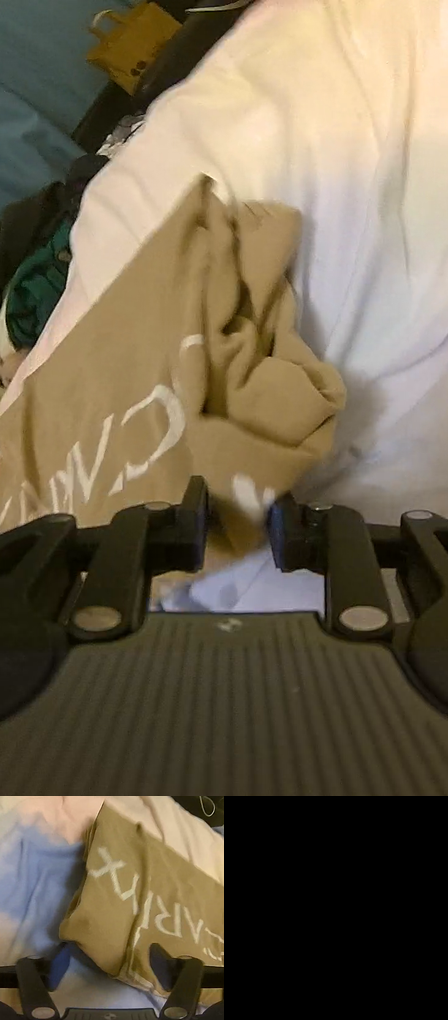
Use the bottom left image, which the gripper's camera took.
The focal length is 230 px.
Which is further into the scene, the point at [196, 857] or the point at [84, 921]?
The point at [196, 857]
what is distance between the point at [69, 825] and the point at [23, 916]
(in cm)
13.8 centimeters
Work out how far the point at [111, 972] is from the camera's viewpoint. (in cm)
16.7 centimeters
